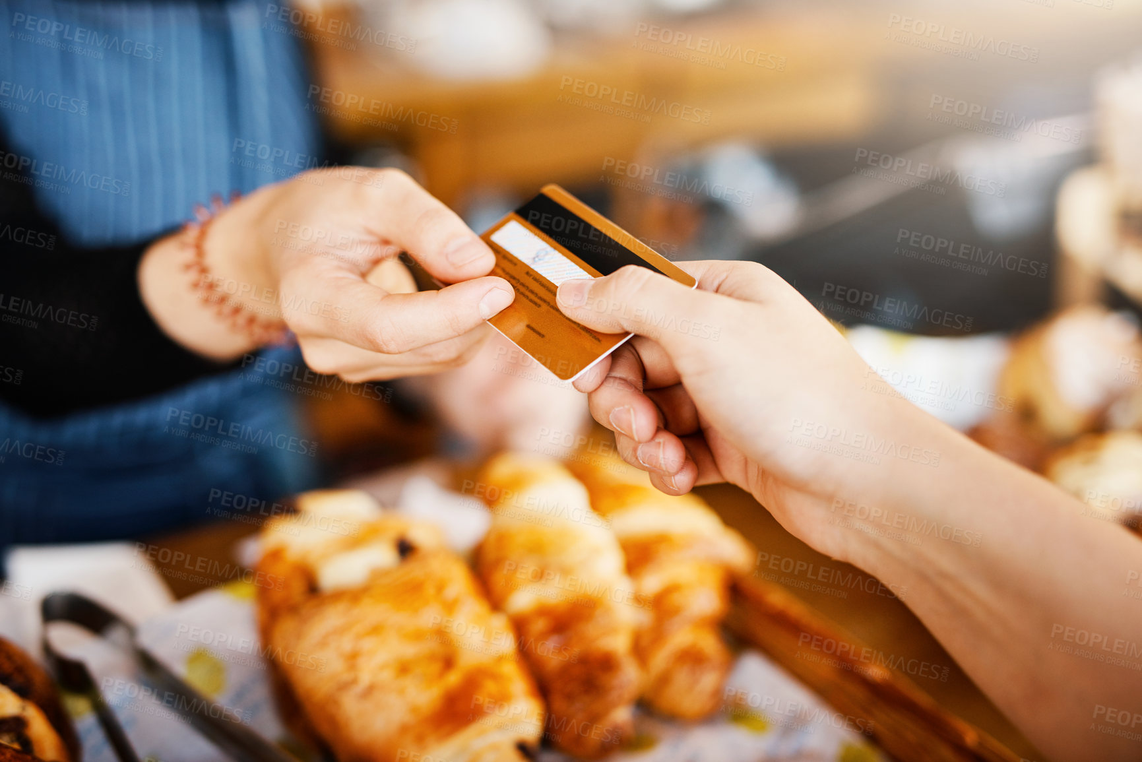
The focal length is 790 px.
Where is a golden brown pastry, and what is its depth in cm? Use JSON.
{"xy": [671, 582], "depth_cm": 29.6}
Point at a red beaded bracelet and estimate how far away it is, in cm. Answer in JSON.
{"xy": [212, 288], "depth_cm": 32.0}
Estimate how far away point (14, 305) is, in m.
0.352
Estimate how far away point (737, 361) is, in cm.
23.0
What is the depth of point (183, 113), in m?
0.435
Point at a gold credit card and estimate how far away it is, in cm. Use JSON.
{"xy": [556, 260], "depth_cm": 24.1}
